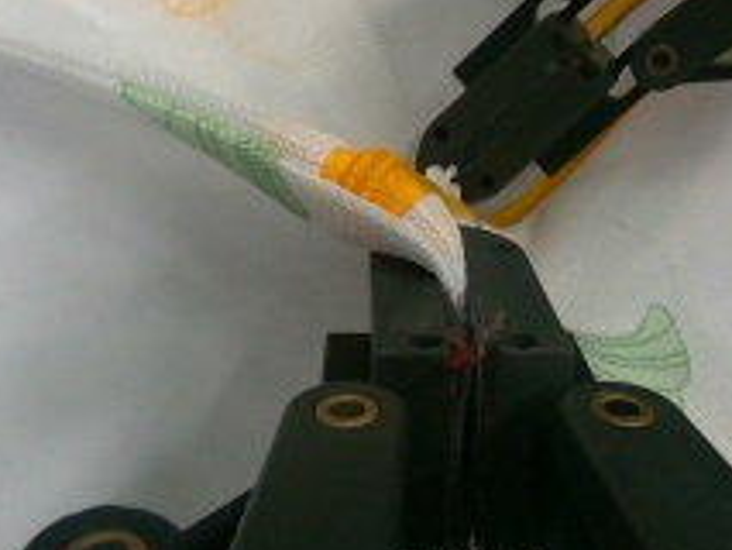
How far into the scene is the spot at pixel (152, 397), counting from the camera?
13.0cm
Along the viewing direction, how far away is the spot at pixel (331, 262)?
14.6cm
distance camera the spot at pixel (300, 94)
16.8cm
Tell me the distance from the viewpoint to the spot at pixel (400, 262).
8.9cm
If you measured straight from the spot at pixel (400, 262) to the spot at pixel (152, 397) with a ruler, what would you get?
6.2cm
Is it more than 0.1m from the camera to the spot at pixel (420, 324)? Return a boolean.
false
